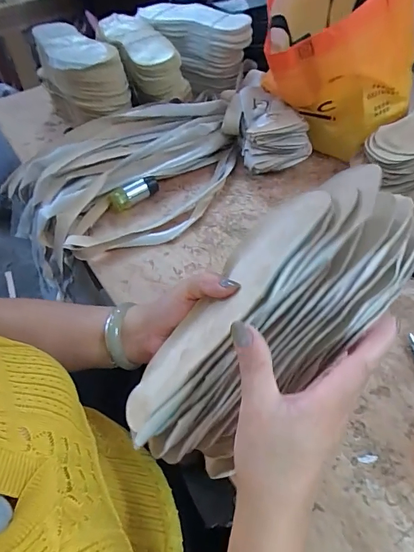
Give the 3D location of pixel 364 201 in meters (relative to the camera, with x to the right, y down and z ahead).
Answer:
(0.115, -0.054, 0.284)

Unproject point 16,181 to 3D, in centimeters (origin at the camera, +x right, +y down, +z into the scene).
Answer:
(-35.0, -17.4, 71.7)

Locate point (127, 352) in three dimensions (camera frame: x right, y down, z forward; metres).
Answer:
(-0.080, 0.077, 0.392)

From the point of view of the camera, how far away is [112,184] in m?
0.618

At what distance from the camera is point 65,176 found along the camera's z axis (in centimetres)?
64.2

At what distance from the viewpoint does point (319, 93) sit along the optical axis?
59.3cm

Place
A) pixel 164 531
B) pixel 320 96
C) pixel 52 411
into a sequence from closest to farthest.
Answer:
pixel 52 411 < pixel 164 531 < pixel 320 96

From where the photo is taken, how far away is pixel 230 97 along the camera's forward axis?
2.331 feet

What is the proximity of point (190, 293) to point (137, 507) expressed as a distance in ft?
0.644

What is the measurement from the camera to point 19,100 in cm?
87.4

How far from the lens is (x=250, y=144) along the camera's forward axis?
2.102 feet

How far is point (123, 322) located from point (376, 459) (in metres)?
0.285

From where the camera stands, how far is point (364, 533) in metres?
0.347

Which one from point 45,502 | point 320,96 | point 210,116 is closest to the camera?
point 45,502

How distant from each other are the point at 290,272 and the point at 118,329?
8.19 inches

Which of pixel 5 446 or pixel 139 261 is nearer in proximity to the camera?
pixel 5 446

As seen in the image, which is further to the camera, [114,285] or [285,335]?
[114,285]

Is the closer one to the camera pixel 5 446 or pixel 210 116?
pixel 5 446

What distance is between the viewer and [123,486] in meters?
0.344

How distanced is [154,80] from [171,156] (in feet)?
0.476

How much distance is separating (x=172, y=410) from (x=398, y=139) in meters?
0.503

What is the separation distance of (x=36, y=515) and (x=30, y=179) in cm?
59.4

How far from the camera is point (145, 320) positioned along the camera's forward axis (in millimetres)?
383
